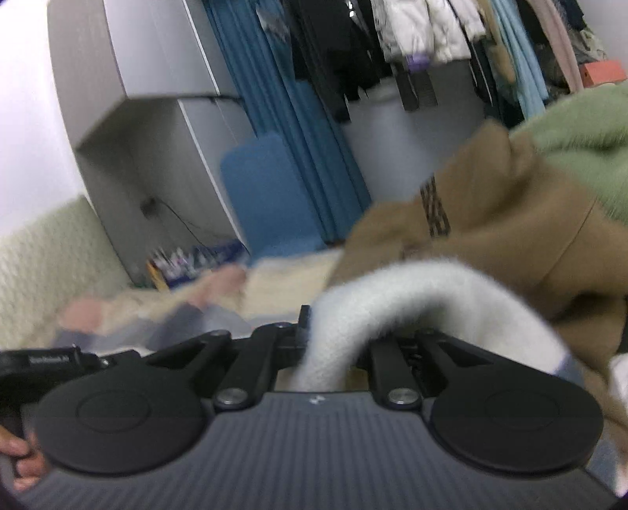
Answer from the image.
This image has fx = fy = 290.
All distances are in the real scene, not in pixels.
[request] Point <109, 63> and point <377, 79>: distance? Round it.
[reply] 1.3 m
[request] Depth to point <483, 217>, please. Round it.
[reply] 0.3 m
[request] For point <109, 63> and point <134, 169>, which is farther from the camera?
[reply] point <134, 169>
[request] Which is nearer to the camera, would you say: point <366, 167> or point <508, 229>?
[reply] point <508, 229>
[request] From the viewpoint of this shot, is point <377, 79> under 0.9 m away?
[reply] no
